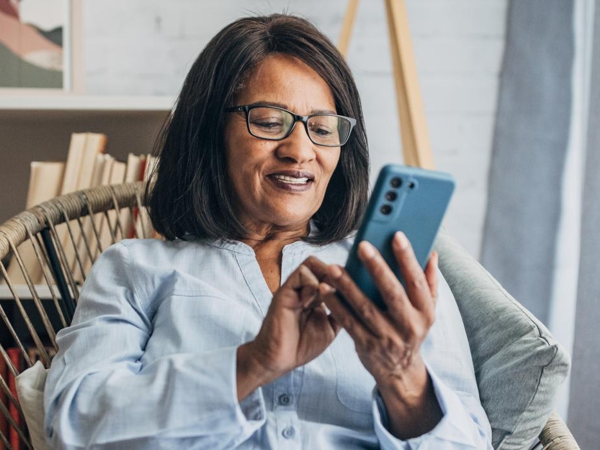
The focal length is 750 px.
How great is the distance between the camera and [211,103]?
38.8 inches

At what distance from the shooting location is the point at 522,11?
1.81 m

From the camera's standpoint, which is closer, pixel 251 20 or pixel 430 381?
pixel 430 381

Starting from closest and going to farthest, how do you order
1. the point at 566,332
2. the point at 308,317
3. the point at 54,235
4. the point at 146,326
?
the point at 308,317
the point at 146,326
the point at 54,235
the point at 566,332

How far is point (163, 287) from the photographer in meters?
0.95

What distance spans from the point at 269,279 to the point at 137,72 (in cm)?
105

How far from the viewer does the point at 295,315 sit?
27.6 inches

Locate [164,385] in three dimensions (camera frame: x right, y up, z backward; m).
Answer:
(-0.14, -0.16, -0.77)

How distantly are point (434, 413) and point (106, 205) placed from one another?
79cm

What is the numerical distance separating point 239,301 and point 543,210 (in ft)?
3.42

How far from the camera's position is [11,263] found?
1.50 m

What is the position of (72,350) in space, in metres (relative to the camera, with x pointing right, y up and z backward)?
(-0.26, -0.14, -0.86)

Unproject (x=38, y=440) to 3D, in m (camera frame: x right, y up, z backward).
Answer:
(-0.31, -0.26, -0.90)

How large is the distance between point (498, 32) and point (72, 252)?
1.17 metres

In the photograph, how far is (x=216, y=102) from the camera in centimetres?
98

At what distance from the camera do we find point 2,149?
5.96 feet

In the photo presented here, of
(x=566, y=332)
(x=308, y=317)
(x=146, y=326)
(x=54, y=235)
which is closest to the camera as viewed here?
(x=308, y=317)

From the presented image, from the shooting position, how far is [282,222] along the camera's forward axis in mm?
959

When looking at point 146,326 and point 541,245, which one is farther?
point 541,245

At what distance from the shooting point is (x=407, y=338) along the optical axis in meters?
0.69

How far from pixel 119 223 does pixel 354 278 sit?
912mm

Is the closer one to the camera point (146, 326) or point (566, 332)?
point (146, 326)

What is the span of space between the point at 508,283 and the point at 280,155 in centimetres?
106
